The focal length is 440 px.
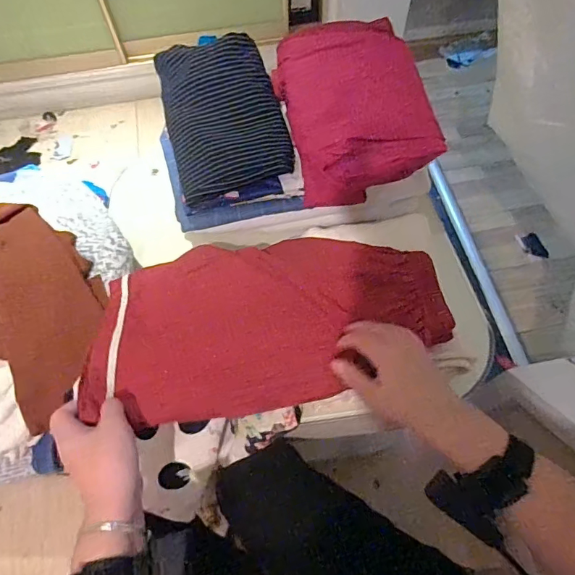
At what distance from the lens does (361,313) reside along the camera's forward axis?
0.530 metres

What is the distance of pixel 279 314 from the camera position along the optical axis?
55.8 centimetres

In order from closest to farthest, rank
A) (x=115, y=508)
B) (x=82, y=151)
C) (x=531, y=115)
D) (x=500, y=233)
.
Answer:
(x=115, y=508)
(x=531, y=115)
(x=500, y=233)
(x=82, y=151)

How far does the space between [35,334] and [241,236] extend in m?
0.320

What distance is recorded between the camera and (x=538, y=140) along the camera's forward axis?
739mm

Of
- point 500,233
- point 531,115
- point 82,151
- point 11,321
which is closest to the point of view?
point 11,321

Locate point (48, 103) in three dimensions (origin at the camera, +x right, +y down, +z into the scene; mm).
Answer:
(-966, -743, 1754)

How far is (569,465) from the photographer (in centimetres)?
67.6

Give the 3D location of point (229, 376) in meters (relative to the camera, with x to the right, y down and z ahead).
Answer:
(-0.071, 0.109, 0.535)

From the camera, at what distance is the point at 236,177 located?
2.007 feet

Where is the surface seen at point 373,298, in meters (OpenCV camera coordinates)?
(0.104, 0.014, 0.529)

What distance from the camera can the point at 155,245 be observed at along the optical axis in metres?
0.709

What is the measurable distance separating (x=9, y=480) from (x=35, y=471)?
0.050m

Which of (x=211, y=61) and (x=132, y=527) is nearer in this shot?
(x=132, y=527)

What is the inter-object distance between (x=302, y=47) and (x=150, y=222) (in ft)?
1.175

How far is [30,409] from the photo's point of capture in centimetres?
56.4

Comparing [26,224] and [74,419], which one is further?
[26,224]

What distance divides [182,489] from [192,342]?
0.180m

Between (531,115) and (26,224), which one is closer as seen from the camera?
(26,224)

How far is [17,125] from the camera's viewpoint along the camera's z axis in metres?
1.552

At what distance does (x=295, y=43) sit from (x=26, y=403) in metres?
0.607

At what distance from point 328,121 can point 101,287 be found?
1.280 feet

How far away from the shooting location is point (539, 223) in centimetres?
122.7
